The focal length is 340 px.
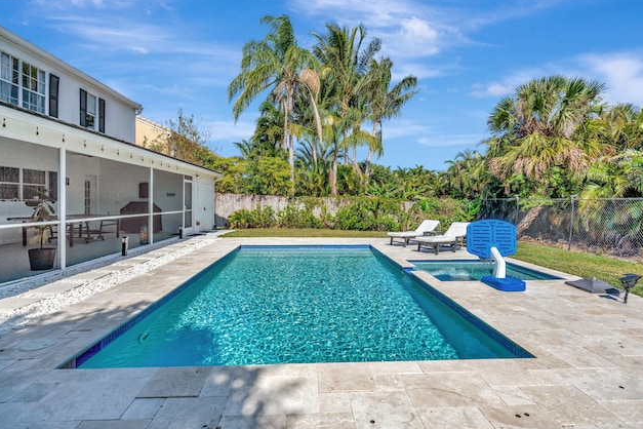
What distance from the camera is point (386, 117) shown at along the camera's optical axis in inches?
977

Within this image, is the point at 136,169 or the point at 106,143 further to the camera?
the point at 136,169

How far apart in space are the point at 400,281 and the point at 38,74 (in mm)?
12434

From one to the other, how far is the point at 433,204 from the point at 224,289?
12.7m

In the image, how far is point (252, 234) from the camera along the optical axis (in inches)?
580

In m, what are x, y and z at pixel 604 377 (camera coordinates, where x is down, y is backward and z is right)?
(1.47, -3.05, 2.56)

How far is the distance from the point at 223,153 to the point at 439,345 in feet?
73.6

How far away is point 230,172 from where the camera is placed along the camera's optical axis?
61.8ft

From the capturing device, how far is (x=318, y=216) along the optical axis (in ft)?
56.4

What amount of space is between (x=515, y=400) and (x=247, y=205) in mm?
15727

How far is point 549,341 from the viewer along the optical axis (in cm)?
383

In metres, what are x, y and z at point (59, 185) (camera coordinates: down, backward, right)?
(-0.57, -6.59, -5.05)

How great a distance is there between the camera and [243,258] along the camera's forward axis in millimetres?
10439

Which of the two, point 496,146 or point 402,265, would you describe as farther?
point 496,146

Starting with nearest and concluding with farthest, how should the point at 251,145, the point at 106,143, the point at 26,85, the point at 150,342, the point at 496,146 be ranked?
the point at 150,342, the point at 106,143, the point at 26,85, the point at 496,146, the point at 251,145

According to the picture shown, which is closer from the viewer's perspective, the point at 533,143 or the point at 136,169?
the point at 533,143

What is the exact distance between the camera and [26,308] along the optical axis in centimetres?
469

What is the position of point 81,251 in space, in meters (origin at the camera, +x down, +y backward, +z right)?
(1.01, -9.22, -6.49)

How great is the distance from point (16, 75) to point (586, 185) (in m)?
17.8

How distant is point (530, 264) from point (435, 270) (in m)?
2.53

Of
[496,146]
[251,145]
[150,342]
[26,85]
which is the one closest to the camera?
[150,342]

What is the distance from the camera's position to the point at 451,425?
2.35m

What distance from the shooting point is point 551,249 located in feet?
36.4
